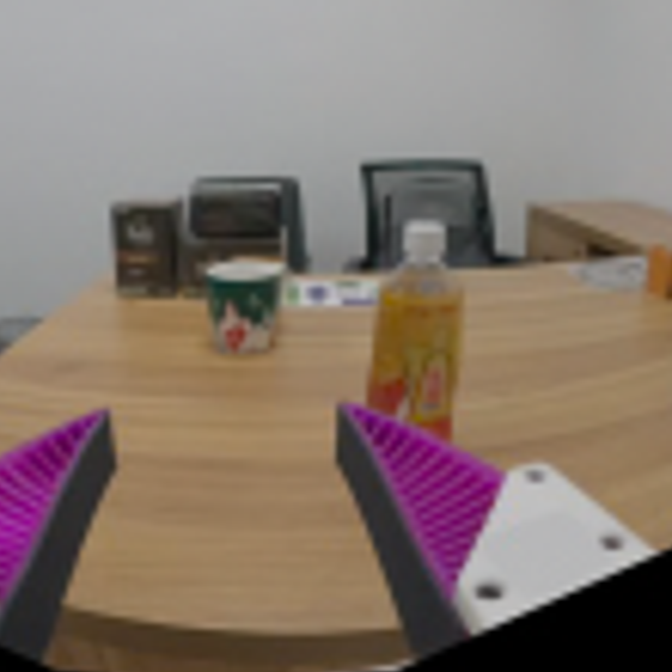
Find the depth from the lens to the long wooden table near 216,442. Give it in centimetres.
45
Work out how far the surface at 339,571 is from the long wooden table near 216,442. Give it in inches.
7
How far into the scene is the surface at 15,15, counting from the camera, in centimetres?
153
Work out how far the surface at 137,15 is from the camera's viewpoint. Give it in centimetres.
162
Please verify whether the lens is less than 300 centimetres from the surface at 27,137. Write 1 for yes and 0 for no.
1
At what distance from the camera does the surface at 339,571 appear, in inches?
12
